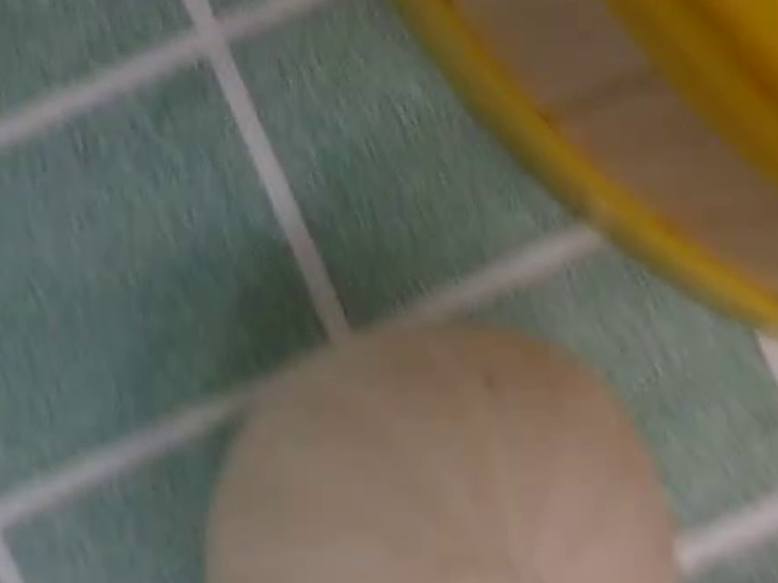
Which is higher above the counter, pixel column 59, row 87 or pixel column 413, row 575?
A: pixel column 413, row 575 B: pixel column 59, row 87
A
